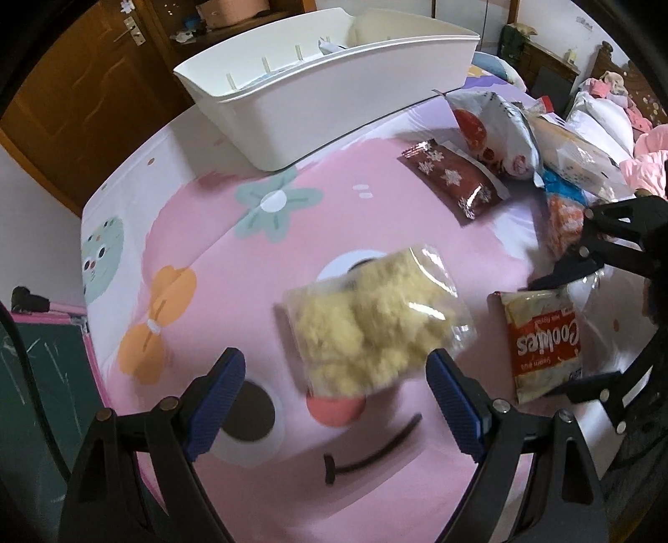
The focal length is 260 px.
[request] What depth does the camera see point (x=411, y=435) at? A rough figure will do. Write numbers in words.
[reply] twelve centimetres
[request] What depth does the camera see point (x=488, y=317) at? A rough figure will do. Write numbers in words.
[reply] fourteen centimetres
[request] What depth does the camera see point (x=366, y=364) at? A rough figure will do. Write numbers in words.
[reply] twelve centimetres
